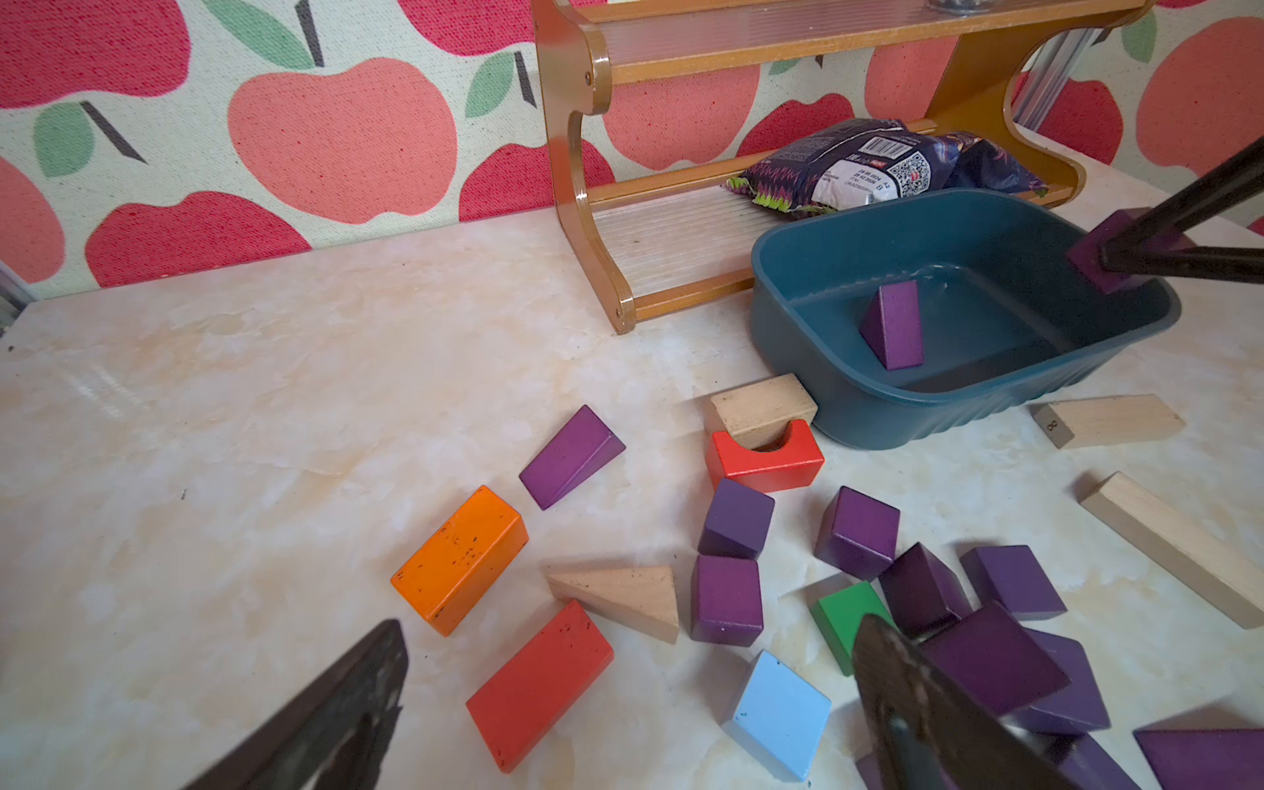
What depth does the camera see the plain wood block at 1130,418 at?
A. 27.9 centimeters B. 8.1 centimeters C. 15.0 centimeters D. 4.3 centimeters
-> A
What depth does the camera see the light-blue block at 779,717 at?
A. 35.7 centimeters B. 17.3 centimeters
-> B
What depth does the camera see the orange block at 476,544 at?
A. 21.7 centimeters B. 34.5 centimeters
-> A
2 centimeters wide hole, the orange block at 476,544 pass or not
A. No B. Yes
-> A
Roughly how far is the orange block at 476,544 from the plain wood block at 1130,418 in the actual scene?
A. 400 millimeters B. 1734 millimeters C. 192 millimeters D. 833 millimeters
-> A
